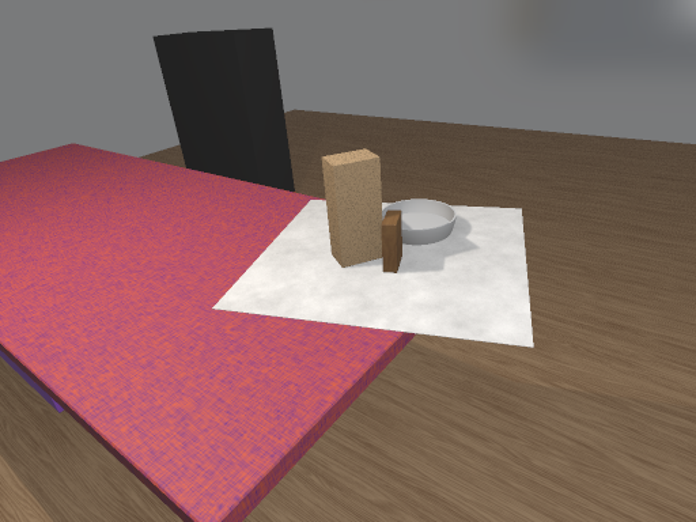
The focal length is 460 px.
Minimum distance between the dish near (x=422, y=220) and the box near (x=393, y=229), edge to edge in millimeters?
38 millimetres
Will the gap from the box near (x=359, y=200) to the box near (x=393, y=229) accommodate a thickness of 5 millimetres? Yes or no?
yes
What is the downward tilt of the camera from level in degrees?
29°
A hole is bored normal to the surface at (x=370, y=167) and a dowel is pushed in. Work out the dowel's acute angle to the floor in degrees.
0°
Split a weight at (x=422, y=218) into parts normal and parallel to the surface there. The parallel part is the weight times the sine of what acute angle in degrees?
2°
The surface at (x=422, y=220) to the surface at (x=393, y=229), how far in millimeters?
203 millimetres
